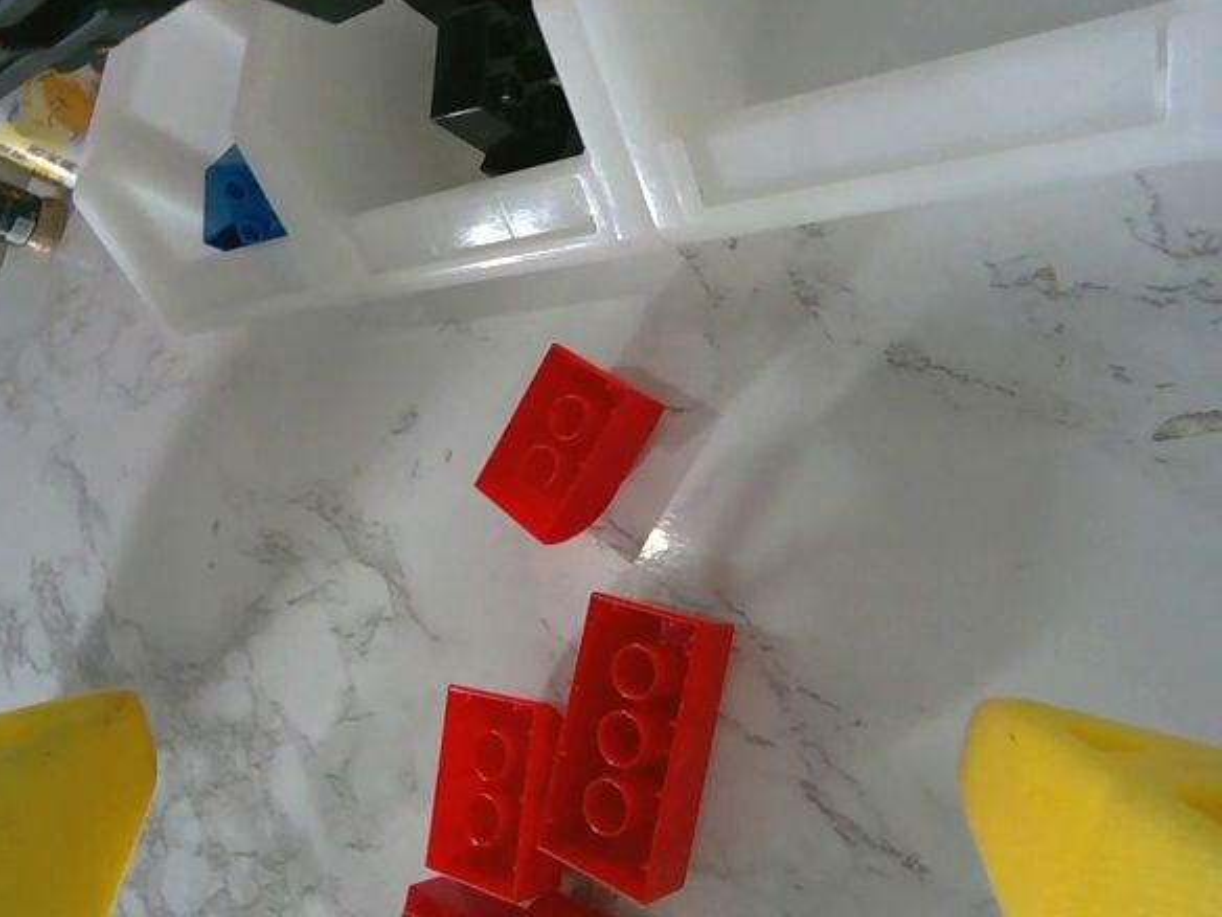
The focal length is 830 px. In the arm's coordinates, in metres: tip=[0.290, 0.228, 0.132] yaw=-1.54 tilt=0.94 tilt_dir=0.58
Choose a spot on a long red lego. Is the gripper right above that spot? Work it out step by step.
Long red lego: pixel (637, 746)
Where the gripper would land: (869, 722)
Error right in the picture ≈ -0.050 m
Error up in the picture ≈ -0.005 m
Picture right, in the arm's axes = (cos(yaw), sin(yaw)) = (cos(-1.54), sin(-1.54)) = (0.031, -1.000)
Picture up, in the arm's axes = (-sin(yaw), cos(yaw)) = (1.000, 0.031)
Move = error right × picture right + error up × picture up = -0.050 × (0.031, -1.000) + (-0.005) × (1.000, 0.031) = (-0.007, 0.050) m
New position = tip + move = (0.290, 0.228) + (-0.007, 0.050) = (0.283, 0.278) m
Length of the move = √((-0.007)² + 0.050²) = 0.050 m
Lined up (within 0.02 m)? 0.050 ≥ 0.02, so no
